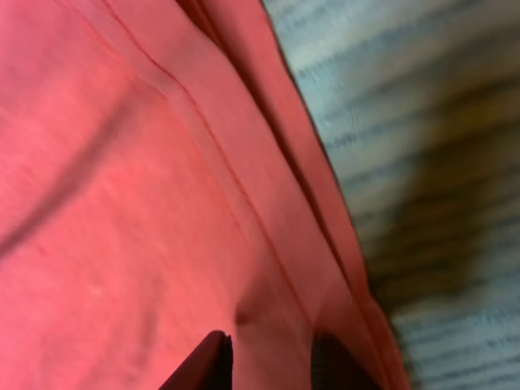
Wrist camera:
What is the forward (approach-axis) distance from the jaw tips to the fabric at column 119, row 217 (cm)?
2.8cm

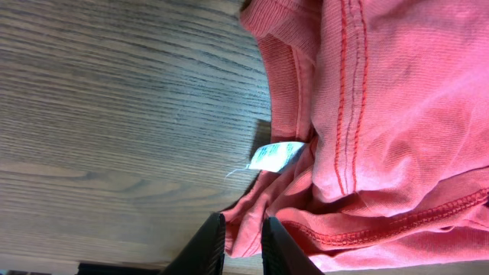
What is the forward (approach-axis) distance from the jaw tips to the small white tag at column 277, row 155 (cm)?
6.2cm

